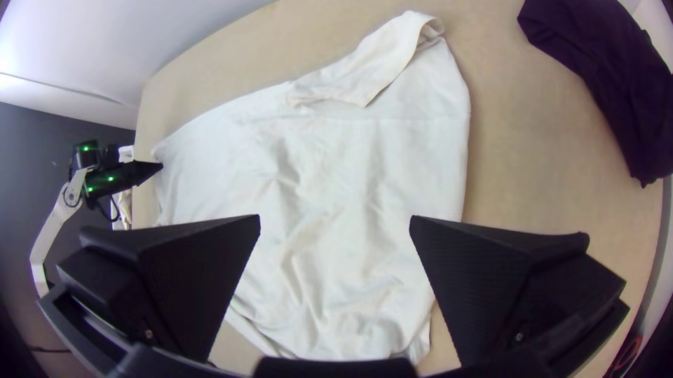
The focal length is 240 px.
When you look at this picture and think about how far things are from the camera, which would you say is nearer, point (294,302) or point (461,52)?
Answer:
point (461,52)
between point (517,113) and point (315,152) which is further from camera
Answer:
point (315,152)
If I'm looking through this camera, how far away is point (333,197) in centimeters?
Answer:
roughly 25.9 cm
